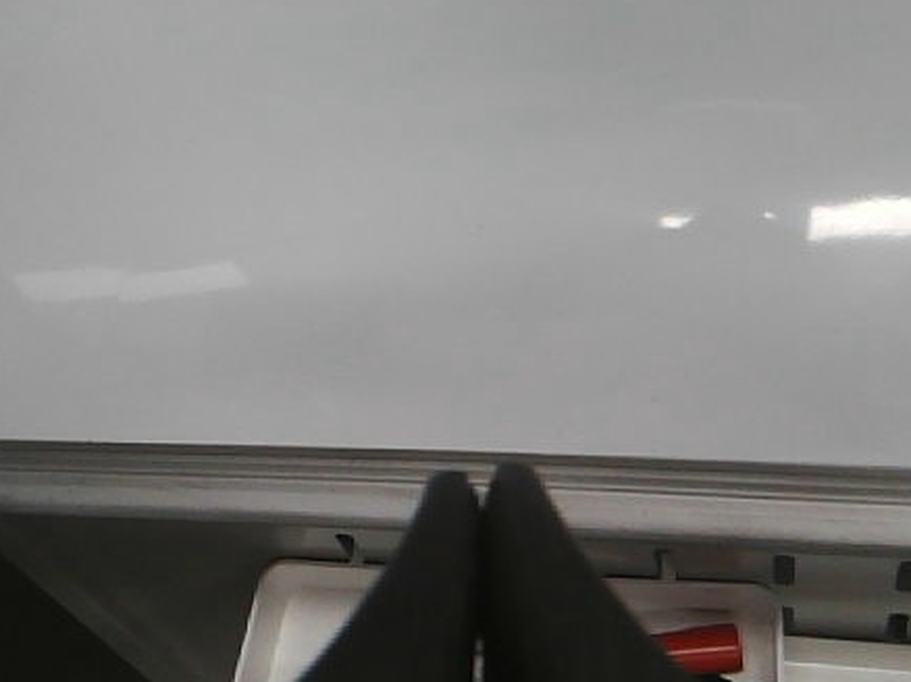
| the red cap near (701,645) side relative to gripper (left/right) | right |
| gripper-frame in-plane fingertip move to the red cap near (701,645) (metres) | right: 0.077 / down: 0.184 |
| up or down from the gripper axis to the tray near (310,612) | down |
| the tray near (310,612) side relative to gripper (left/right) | left |
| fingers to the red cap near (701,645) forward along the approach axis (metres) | 0.196 |
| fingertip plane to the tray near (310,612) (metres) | 0.233 |
